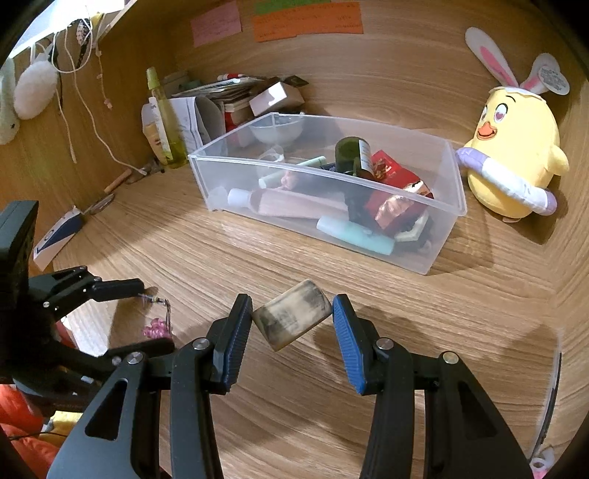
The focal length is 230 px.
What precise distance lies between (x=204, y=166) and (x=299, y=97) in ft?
0.846

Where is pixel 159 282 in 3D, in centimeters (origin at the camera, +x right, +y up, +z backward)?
(-12.9, -3.7, -19.7)

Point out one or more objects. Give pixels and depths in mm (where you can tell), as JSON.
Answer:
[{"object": "yellow chick plush", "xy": [515, 155]}, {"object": "clear plastic bin", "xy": [313, 177]}, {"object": "smudged beige block", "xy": [293, 319], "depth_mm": 114}, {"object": "charm", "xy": [158, 328], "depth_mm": 160}, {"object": "cord", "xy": [94, 124]}]

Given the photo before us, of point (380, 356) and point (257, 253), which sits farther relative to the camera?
point (257, 253)

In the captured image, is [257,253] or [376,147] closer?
[257,253]

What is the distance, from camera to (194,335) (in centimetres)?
15.6

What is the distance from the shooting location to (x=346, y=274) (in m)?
0.183

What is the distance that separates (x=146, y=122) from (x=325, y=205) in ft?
1.560

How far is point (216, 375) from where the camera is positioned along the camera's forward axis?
0.210 ft

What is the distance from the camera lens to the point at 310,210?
0.191m

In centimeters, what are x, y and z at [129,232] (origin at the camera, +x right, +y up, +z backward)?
(-23.0, 1.7, -26.7)

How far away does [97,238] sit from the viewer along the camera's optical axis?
0.272 m

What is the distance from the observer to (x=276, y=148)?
0.335 metres

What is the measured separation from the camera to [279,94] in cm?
31.4

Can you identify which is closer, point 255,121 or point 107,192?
point 255,121

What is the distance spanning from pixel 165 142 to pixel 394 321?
18.26 inches

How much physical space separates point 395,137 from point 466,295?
0.654ft

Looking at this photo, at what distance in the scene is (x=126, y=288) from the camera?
168mm
